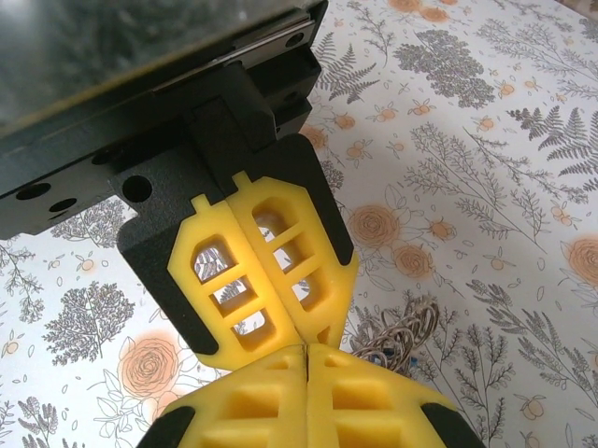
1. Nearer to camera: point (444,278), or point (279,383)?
point (279,383)
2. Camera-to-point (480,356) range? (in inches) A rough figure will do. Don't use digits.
ten inches
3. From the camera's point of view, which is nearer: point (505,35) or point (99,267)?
point (99,267)
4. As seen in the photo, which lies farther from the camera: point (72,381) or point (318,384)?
point (72,381)
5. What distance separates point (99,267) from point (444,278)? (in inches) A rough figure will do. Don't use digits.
ten inches
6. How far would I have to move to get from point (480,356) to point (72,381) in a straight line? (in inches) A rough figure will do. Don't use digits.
eleven inches
